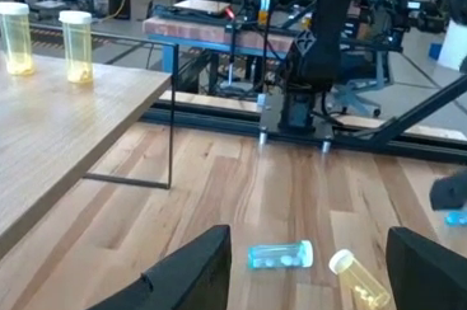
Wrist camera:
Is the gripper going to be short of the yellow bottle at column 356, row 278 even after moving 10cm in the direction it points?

Yes.

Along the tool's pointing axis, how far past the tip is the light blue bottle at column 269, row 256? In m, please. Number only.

0.264

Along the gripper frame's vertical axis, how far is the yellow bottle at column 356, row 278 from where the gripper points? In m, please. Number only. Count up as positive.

-0.186

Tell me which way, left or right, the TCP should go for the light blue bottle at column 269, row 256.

left

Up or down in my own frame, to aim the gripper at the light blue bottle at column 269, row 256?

down

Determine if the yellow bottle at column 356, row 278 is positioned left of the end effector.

No.

